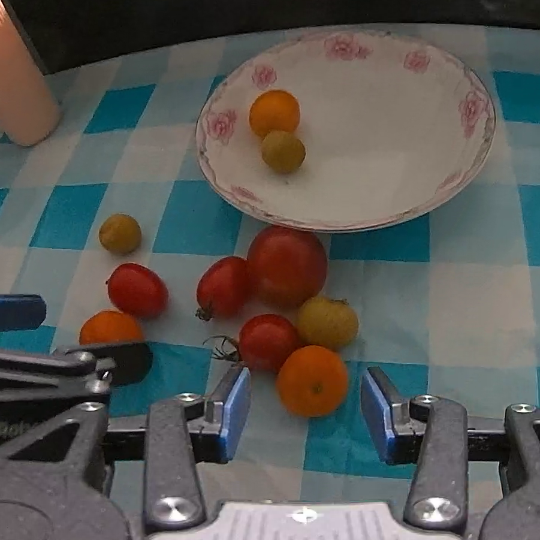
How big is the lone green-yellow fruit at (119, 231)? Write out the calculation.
Actual span ~ 2.7 cm
Endpoints: (119, 213), (119, 256)
Apparent span = 256 - 213 = 43 px
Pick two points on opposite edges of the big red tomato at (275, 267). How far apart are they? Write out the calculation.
Actual span ~ 4.0 cm
Endpoints: (248, 262), (326, 276)
Apparent span = sqrt((326 - 248)**2 + (276 - 262)**2) = 79 px
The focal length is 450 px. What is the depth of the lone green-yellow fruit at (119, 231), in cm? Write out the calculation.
Depth = focal length * actual span / apparent span = 450 * 2.7 / 43 = 28.3 cm
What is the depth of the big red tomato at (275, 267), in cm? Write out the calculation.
Depth = focal length * actual span / apparent span = 450 * 4.0 / 79 = 22.8 cm
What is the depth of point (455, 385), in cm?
20.4
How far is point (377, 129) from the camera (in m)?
0.279
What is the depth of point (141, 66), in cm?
37.1
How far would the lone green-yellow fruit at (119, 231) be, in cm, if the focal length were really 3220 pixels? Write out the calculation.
Depth = focal length * actual span / apparent span = 3220 * 2.7 / 43 = 202.2 cm
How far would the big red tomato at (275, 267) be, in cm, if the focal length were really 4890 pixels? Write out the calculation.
Depth = focal length * actual span / apparent span = 4890 * 4.0 / 79 = 247.6 cm
